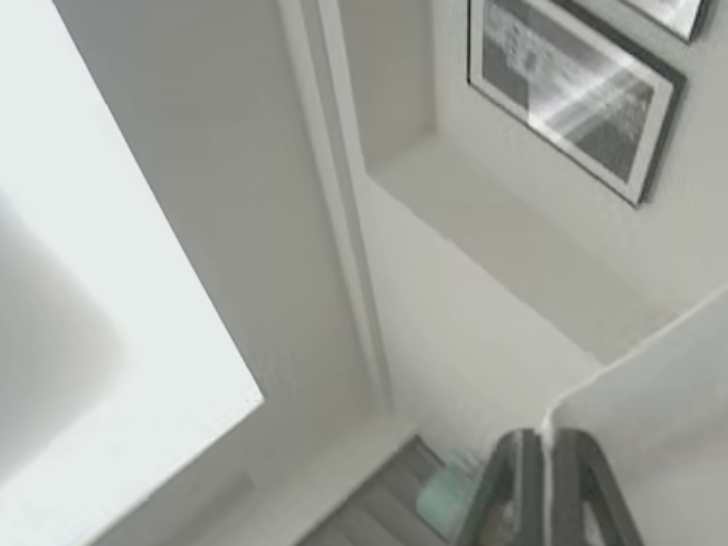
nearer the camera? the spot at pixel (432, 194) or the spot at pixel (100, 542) It's the spot at pixel (432, 194).
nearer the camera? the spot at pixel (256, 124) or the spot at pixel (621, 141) It's the spot at pixel (621, 141).
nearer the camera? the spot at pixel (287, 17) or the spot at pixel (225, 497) It's the spot at pixel (287, 17).
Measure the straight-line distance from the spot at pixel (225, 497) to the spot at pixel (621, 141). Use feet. Roughly 8 feet in a straight line.
